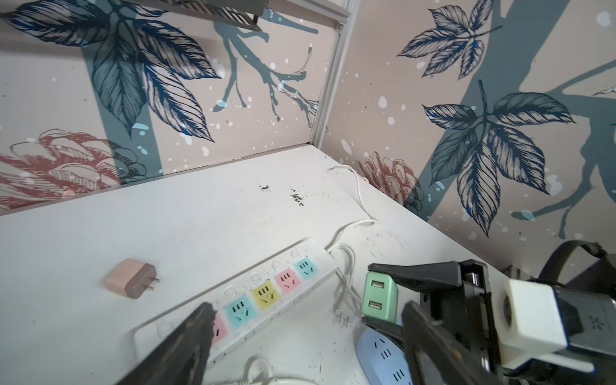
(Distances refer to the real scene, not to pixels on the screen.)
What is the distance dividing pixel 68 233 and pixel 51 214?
61 mm

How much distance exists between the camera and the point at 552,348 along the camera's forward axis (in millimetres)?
113

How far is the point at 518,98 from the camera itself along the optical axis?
471 mm

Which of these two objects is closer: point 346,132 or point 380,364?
point 380,364

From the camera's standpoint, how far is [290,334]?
32.4 cm

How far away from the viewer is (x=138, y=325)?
289mm

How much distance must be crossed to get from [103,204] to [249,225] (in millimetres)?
283

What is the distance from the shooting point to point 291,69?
0.685m

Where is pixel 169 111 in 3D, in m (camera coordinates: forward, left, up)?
(0.509, 0.322, 0.167)

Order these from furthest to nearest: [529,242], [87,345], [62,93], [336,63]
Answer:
[336,63] > [529,242] > [62,93] > [87,345]

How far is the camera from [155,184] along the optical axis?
50.1 centimetres

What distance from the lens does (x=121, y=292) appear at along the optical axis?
30.4 centimetres

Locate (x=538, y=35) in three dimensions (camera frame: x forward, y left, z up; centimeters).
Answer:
(42.6, -45.9, 28.2)

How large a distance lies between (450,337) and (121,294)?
0.404m

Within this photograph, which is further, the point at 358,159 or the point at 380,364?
the point at 358,159

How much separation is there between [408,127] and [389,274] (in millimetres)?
552

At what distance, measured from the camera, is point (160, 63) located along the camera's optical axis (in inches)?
17.89

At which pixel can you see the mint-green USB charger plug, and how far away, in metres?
[379, 297], 0.205 metres
